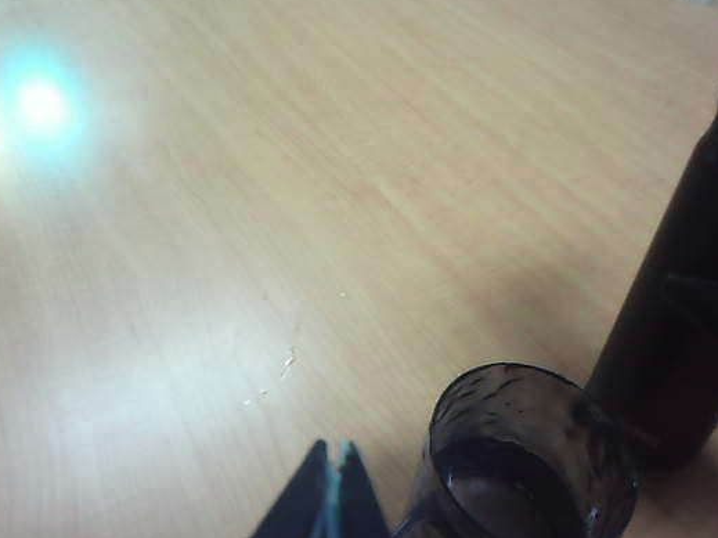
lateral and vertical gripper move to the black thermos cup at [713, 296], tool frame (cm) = right by 12.9; down by 6.4
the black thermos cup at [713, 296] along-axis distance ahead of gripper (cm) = 13.0
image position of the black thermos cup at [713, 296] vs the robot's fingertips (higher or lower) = higher
